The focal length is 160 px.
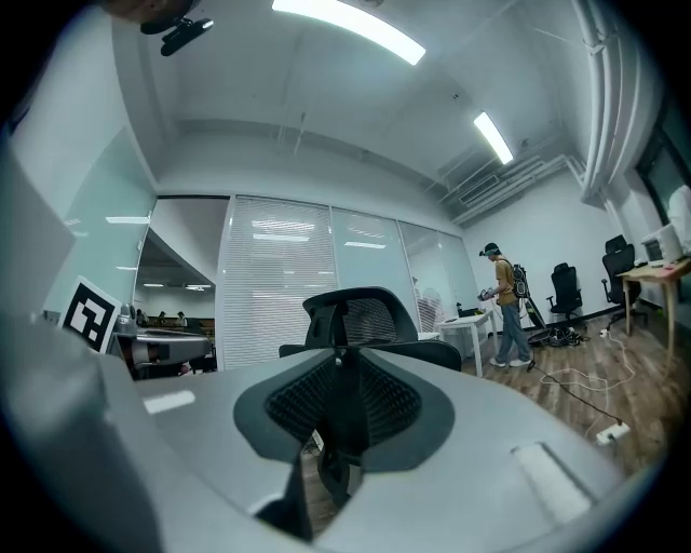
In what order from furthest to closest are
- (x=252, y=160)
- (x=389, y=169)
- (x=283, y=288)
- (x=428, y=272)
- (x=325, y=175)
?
(x=389, y=169)
(x=428, y=272)
(x=325, y=175)
(x=252, y=160)
(x=283, y=288)

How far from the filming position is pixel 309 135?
1.965m

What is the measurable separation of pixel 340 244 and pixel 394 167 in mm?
2059

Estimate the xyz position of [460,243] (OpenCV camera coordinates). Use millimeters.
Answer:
(2490, -626, 3110)

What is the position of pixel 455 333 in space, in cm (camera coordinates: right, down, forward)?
(172.1, 96.5, 221.5)

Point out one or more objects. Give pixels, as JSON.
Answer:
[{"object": "chair", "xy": [361, 314]}]

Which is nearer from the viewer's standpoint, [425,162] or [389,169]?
[425,162]

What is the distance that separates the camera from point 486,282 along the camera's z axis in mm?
2781

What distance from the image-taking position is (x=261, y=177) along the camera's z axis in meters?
1.631

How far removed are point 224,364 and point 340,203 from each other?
210.8 cm

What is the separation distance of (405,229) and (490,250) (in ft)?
4.072

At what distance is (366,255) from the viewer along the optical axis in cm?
194.6

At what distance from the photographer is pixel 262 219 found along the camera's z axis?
5.046 feet

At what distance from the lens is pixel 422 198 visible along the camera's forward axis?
294.5 cm

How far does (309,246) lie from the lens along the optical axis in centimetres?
167.8

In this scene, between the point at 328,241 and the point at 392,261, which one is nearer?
the point at 328,241

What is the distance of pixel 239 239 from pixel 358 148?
2.300 meters

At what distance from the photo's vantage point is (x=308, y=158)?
2.007 m
